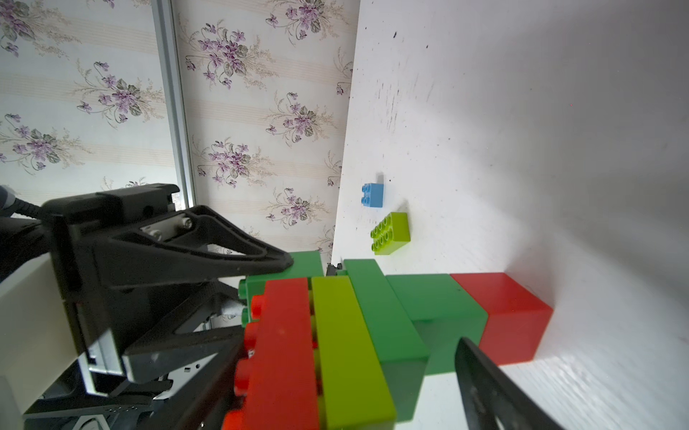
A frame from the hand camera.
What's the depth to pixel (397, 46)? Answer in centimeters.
30.2 centimeters
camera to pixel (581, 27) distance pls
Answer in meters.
0.108 meters
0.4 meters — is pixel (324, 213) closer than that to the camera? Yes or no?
no
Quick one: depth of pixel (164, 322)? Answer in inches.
5.3 inches
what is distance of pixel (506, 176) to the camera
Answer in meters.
0.144 meters
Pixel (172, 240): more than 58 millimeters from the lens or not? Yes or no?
yes
